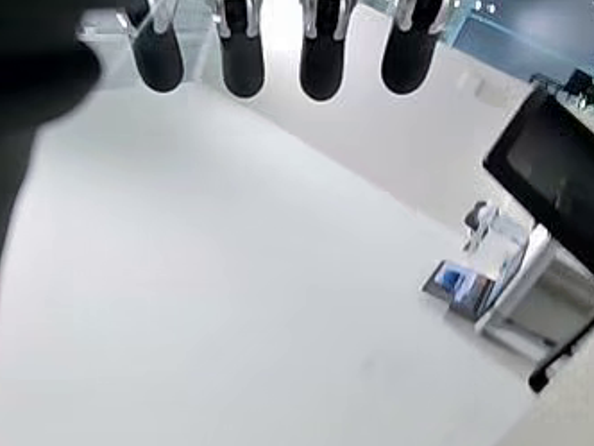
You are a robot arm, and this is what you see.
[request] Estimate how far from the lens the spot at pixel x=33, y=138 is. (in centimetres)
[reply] 5.9 centimetres
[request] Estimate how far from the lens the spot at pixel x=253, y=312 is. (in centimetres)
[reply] 147.9 centimetres
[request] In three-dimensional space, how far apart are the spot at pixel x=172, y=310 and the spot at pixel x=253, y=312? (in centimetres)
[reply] 21.1 centimetres
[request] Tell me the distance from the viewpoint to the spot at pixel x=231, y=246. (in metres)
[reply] 1.660 metres
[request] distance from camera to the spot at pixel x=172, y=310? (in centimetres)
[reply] 139.5 centimetres
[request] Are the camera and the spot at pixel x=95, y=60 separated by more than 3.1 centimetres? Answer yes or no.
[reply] yes
